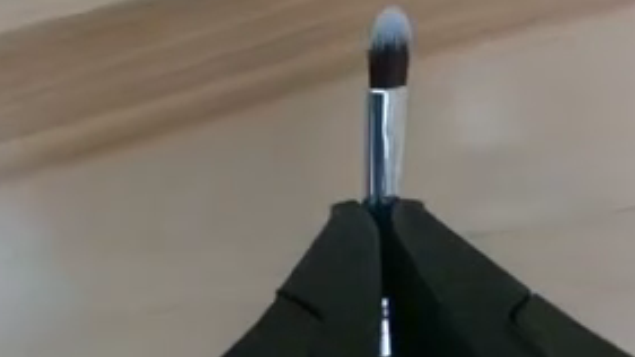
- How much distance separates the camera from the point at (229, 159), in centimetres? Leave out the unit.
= 13.4
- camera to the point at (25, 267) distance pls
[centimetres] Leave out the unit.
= 13.9
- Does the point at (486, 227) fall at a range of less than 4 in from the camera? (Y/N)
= N
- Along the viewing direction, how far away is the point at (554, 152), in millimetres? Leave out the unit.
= 134
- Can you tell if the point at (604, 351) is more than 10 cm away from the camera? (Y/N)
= N
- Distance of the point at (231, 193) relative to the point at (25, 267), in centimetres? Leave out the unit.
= 4.1
